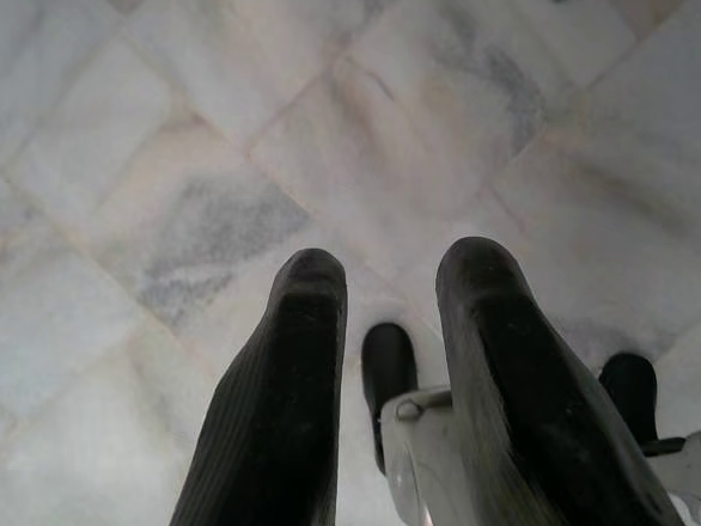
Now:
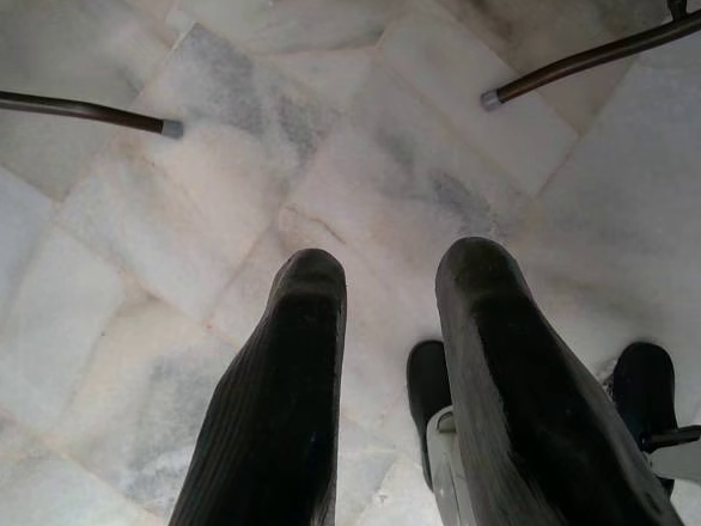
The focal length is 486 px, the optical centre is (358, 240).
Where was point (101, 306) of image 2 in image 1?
[146, 118]
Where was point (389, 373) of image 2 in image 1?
[414, 229]
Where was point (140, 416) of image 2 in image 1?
[165, 228]
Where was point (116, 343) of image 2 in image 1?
[155, 155]
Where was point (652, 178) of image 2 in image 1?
[700, 92]
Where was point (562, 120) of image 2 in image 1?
[624, 23]
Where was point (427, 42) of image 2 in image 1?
out of view
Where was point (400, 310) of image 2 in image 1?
[436, 171]
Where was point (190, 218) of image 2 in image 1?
[249, 51]
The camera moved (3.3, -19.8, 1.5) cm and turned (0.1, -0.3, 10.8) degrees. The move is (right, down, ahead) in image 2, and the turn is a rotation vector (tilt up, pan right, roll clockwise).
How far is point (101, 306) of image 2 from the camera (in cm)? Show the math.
In image 1: (146, 118)
Lens distortion: small
Corrected for the turn = (146, 118) rotated by (-0.1, 0.3, -10.8) degrees = (130, 161)
Parallax in y = 161 − 306 = -145 px
Pixels from centre = 161 − 240 = -79 px
Depth = (focal length × move down − pixels from centre × move ahead) / parallax = (486 × (-19.8) − (-79) × 1.5) / (-145) = (-9622.8 − (-118.5)) / (-145) = -9504.3 / (-145) = 65.5 cm
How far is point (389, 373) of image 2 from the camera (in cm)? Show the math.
In image 1: (414, 229)
Lens distortion: small
Corrected for the turn = (414, 229) rotated by (-0.1, 0.3, -10.8) degrees = (414, 219)
Parallax in y = 219 − 373 = -154 px
Pixels from centre = 219 − 240 = -21 px
Depth = (focal length × move down − pixels from centre × move ahead) / parallax = (486 × (-19.8) − (-21) × 1.5) / (-154) = (-9622.8 − (-31.5)) / (-154) = -9591.3 / (-154) = 62.3 cm
